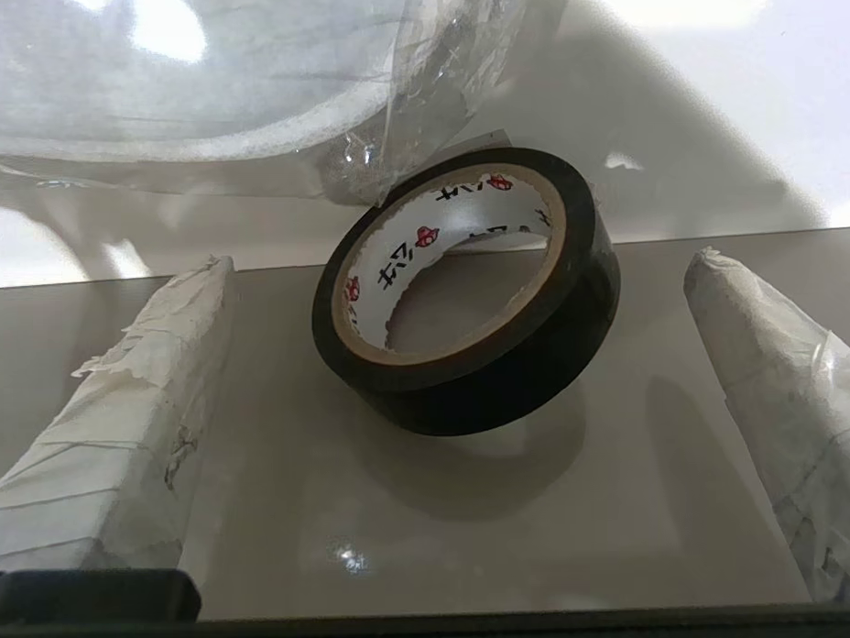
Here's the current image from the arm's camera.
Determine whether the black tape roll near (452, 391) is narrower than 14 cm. yes
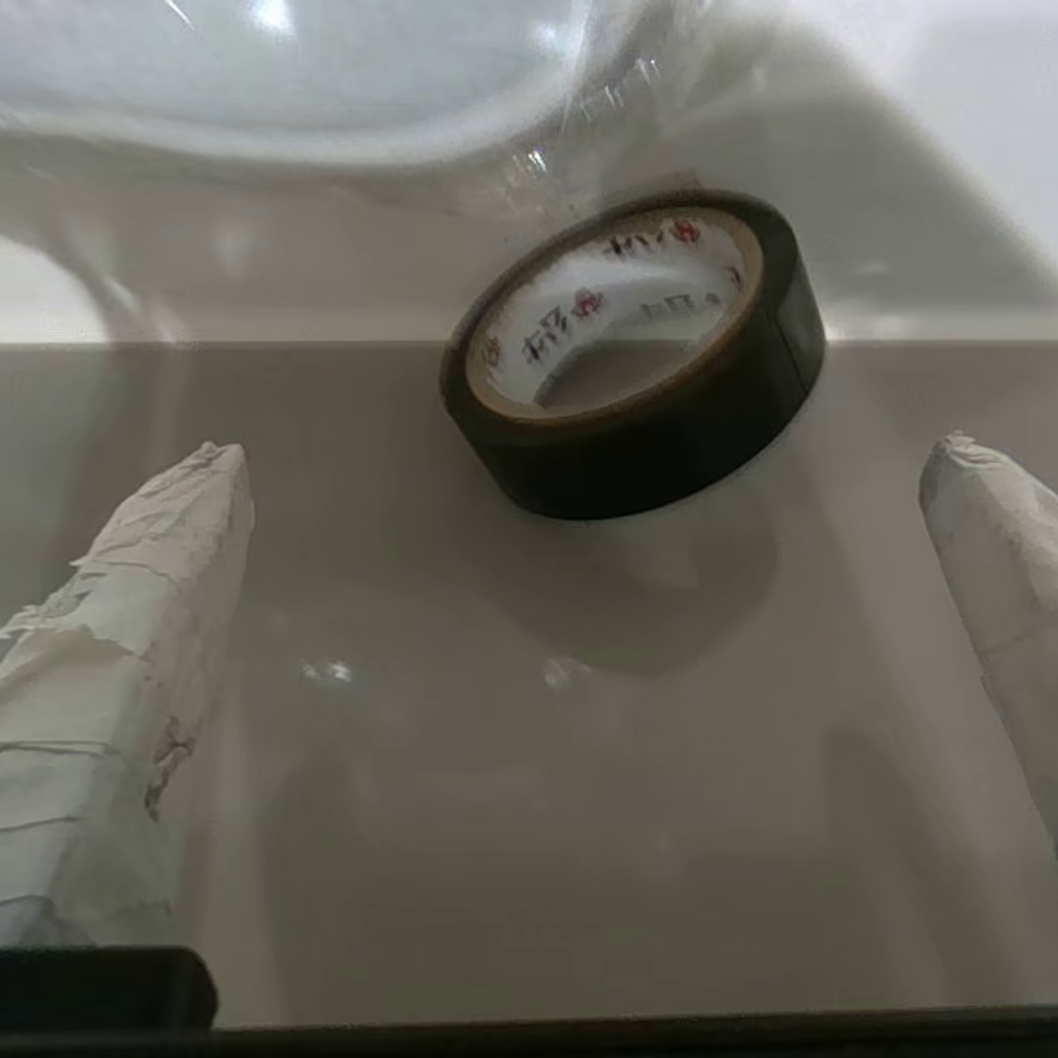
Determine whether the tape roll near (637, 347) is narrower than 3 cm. no
